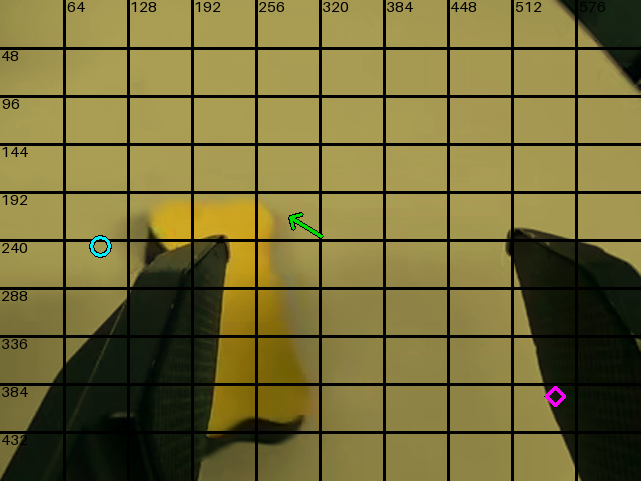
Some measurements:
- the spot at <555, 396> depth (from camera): 0.090 metres
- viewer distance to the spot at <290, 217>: 0.190 metres
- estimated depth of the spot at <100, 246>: 0.170 metres
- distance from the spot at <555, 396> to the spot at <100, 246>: 0.131 metres
